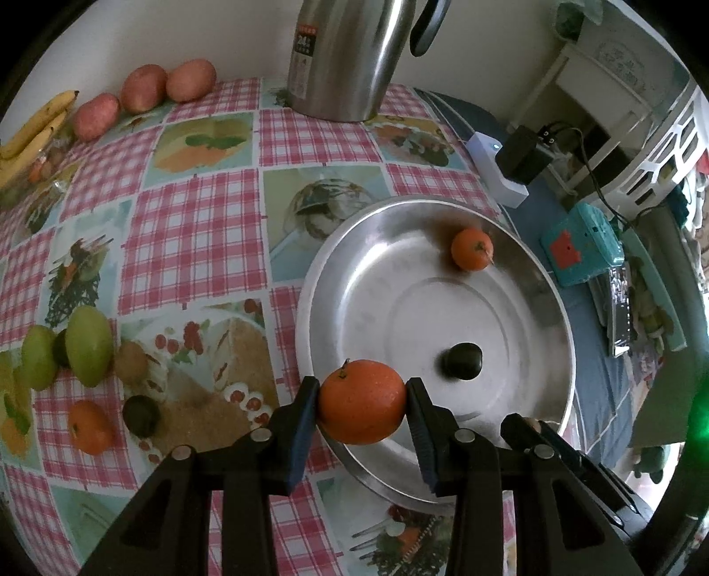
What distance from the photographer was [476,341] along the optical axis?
0.208 meters

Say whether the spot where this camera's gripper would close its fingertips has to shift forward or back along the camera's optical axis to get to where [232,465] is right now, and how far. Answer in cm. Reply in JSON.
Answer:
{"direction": "back", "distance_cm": 7.0}

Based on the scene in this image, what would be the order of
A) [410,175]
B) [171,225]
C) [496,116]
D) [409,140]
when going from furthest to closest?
1. [496,116]
2. [409,140]
3. [410,175]
4. [171,225]

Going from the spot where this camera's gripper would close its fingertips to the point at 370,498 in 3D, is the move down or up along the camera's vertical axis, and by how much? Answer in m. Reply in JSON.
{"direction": "down", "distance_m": 0.087}

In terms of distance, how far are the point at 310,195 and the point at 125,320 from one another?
0.596 ft

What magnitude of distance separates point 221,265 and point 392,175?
182 millimetres

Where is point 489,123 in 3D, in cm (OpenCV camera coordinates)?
(25.4, -36.6, 39.0)

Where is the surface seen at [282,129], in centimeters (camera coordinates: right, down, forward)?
(-8.4, -19.8, 23.9)

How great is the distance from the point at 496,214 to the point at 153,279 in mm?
341

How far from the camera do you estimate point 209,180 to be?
199 millimetres

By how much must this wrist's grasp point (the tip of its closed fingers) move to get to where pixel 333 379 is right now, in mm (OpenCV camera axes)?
(-10, -7, -21)

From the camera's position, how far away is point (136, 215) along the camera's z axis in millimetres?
170

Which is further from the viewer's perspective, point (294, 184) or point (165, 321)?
point (294, 184)

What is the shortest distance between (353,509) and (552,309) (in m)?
0.235

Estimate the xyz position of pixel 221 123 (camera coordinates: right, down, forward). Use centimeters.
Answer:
(-15.7, -21.5, 22.6)

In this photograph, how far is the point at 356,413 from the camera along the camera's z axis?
101mm

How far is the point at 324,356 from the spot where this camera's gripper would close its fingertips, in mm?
34

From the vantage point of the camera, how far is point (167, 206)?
0.180m

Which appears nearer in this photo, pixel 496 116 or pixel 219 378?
pixel 219 378

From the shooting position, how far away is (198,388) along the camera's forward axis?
0.147 metres

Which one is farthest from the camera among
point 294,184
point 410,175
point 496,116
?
point 496,116

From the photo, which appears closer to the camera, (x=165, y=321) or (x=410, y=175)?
(x=165, y=321)

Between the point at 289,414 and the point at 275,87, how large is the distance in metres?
0.418

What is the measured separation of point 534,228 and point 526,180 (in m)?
0.066

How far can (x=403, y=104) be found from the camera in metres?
0.323

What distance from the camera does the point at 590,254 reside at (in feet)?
0.700

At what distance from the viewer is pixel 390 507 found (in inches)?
5.77
